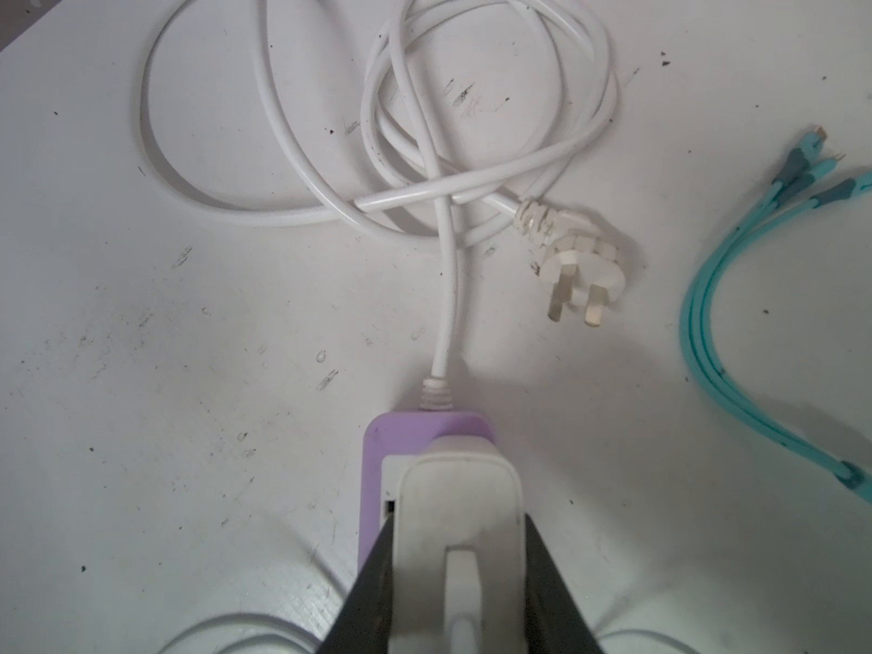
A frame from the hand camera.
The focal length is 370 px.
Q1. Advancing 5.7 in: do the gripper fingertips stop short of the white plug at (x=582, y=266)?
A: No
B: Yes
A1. A

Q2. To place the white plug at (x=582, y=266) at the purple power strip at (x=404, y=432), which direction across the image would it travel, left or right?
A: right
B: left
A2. B

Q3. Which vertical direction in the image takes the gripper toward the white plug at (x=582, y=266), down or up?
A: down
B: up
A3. B

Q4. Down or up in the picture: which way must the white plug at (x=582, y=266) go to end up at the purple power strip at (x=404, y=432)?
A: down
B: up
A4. A

